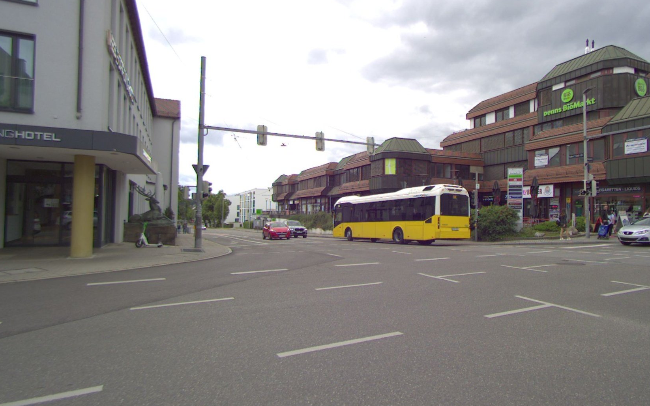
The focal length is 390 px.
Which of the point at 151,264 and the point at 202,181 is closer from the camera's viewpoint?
the point at 151,264

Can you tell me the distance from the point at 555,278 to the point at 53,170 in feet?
63.8

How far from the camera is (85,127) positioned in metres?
12.9

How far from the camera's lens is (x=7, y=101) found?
12388mm

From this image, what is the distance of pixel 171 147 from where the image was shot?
39.6 metres

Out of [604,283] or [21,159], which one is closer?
[604,283]

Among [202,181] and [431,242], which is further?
[431,242]

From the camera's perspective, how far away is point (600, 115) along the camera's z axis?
1328 inches

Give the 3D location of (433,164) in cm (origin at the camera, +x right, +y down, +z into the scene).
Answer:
(1274, -438, 4498)

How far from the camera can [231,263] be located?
12141 millimetres

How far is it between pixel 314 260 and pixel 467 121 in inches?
1848

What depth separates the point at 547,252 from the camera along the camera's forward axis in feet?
44.6

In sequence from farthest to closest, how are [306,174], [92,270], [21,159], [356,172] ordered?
[306,174], [356,172], [21,159], [92,270]

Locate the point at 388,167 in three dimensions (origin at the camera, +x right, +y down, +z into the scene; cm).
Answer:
(707, -380, 4227)

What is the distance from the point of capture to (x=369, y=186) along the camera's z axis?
44.8 metres

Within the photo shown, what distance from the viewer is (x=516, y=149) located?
42154mm

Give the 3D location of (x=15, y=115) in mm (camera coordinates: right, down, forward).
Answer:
(-9319, -2546, 12272)

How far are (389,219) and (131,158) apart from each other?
14.8 meters

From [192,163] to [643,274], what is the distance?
58.0ft

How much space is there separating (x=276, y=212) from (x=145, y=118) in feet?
155

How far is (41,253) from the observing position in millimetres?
13256

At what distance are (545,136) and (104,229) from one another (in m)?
33.4

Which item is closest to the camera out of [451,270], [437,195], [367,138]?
[451,270]
